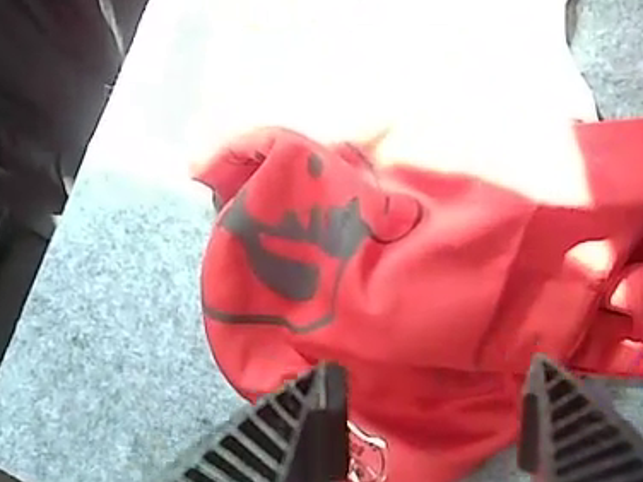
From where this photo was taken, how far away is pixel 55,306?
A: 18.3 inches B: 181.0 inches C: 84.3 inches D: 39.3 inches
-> A
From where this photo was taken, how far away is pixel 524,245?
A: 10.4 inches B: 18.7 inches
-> A
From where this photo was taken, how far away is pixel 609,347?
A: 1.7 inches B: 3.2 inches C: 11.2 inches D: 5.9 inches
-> C
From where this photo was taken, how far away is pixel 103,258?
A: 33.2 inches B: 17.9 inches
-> B
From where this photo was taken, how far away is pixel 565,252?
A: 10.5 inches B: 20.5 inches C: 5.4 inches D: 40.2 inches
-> A
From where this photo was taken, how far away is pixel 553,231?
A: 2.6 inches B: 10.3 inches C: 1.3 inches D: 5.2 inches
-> B
